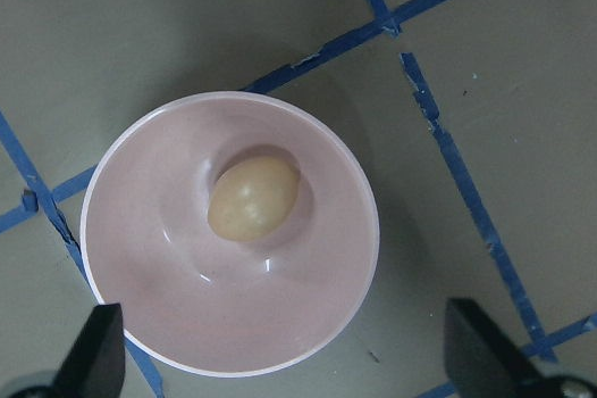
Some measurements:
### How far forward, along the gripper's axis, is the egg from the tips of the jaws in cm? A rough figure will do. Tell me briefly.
Approximately 13 cm.

